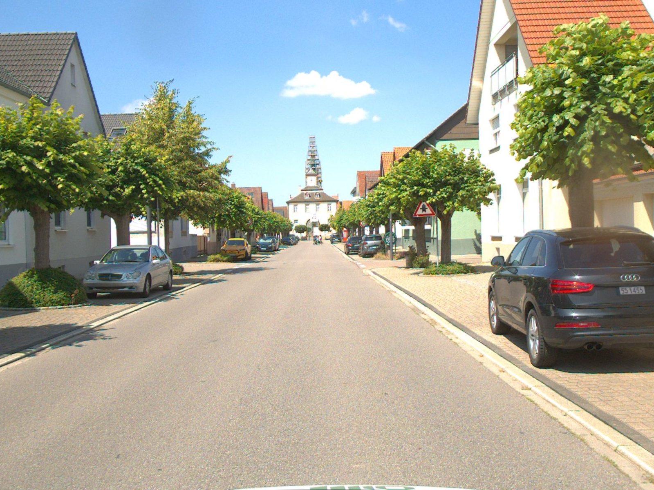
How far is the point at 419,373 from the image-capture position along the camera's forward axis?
7534mm

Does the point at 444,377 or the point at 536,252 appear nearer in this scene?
the point at 444,377

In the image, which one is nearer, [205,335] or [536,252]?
[536,252]

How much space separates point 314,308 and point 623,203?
30.9 ft

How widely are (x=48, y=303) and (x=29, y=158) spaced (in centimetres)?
329

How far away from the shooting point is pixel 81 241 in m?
27.6

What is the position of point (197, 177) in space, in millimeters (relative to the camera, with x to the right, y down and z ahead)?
(-5777, -2860, 29428)

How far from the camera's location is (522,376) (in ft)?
24.4

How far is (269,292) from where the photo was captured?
61.3 ft

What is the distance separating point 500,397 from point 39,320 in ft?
34.0

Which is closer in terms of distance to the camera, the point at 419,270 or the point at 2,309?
the point at 2,309

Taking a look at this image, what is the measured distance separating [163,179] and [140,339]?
43.8 feet

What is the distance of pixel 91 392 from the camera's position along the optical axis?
22.9 feet

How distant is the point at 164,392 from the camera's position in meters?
6.91

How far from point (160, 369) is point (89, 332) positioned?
4.71 meters

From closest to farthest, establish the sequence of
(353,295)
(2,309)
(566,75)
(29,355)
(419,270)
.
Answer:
(29,355) < (566,75) < (2,309) < (353,295) < (419,270)

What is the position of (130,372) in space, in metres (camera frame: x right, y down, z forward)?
(-2.41, 1.49, 8.09)

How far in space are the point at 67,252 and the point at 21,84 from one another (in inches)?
246

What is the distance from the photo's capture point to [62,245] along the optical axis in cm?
2552

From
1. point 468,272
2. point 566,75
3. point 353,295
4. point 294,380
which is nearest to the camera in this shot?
point 294,380

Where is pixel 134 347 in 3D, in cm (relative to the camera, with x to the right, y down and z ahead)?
(-289, 146, 988)

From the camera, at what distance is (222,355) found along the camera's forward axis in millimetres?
8804

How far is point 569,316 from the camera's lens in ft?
23.9
